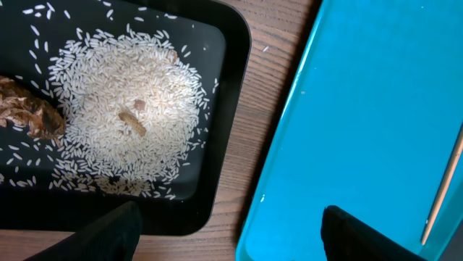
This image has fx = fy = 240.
For alignment with the teal tray at x=370, y=123, what lateral step should the arm take?
15.4 cm right
find the forward offset of the black tray at x=39, y=209 from the fingertips along the gripper's axis
7.6 cm
Along the gripper's pointing direction, would the teal tray at x=370, y=123 lie beyond a 10 cm advance? Reply YES or NO.
YES
The gripper must shift which way to line up with the black tray at x=39, y=209, left or right?
left
